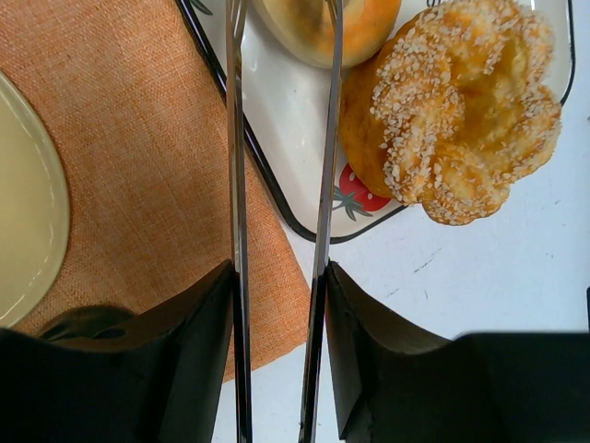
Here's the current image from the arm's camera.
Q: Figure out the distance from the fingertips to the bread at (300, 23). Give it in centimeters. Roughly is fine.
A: 13 centimetres.
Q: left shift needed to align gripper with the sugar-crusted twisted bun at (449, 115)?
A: No.
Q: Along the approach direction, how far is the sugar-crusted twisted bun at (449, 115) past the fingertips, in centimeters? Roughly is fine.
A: 11 centimetres.
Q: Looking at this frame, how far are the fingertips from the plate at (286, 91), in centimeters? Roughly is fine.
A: 14 centimetres.
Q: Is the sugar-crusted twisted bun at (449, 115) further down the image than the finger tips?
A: No.
